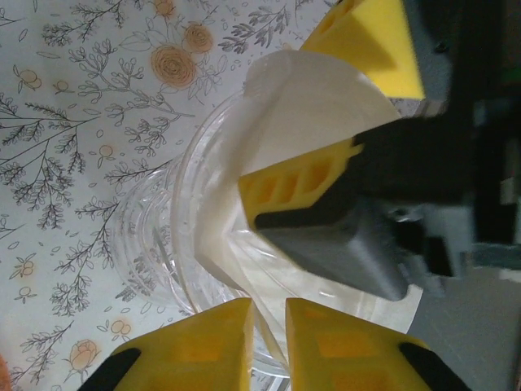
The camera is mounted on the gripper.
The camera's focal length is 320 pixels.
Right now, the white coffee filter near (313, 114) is seven centimetres from the gripper tips.
